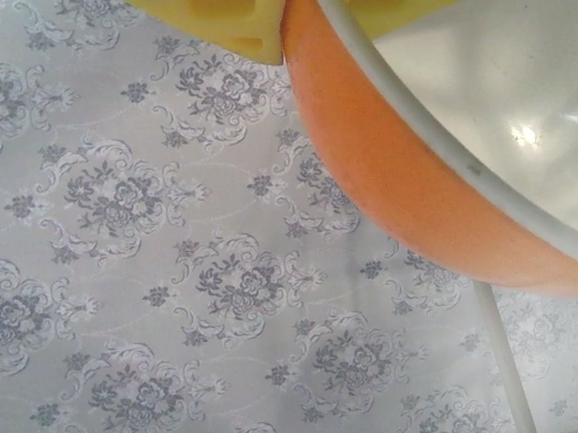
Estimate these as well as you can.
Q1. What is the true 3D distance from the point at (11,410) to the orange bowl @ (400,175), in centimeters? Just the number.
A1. 26.7

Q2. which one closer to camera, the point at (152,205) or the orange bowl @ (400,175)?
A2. orange bowl @ (400,175)

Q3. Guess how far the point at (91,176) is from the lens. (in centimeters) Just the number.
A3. 23.9

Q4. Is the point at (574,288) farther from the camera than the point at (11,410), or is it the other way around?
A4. point at (11,410)

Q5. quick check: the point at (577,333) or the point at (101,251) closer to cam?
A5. point at (101,251)

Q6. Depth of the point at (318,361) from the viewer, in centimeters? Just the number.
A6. 26.7

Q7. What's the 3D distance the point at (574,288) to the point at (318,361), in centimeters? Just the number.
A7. 21.8

